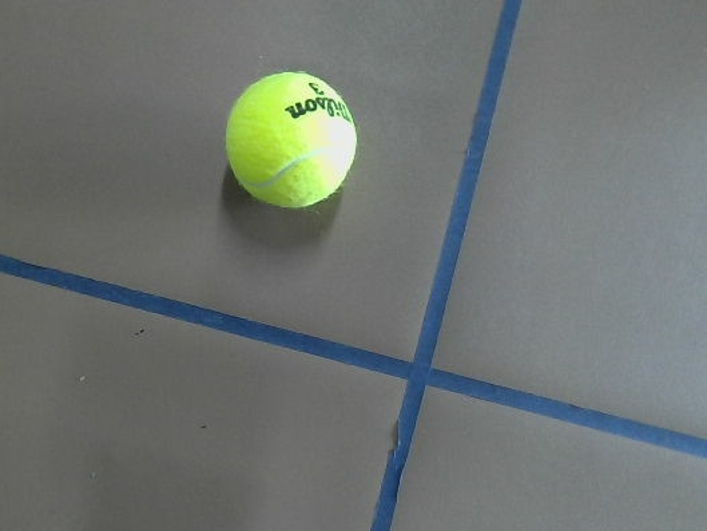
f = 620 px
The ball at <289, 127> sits thirty centimetres from the camera.
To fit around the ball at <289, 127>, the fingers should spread seven centimetres.
